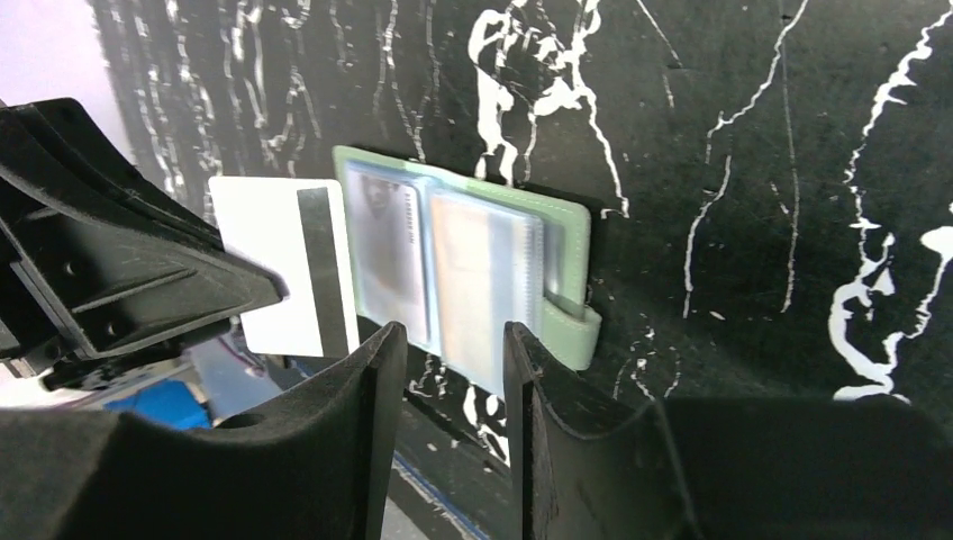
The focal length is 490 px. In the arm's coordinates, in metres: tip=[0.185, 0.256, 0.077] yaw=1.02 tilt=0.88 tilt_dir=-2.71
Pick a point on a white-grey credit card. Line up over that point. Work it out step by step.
White-grey credit card: at (382, 199)
Going straight down, the gripper lands at: (555, 278)
Error right in the image ≈ -0.103 m
Error up in the image ≈ 0.012 m
Image right, in the arm's axes = (cos(yaw), sin(yaw)) = (cos(1.02), sin(1.02)) = (0.523, 0.852)
Image up, in the arm's axes = (-sin(yaw), cos(yaw)) = (-0.852, 0.523)
Move = error right * image right + error up * image up = -0.103 * (0.523, 0.852) + 0.012 * (-0.852, 0.523) = (-0.064, -0.081) m
Target = tip + move = (0.185, 0.256) + (-0.064, -0.081) = (0.121, 0.175) m
Length of the move = sqrt((-0.064)^2 + (-0.081)^2) = 0.103 m
Already lined up (within 0.02 m)? 0.103 >= 0.02, so no
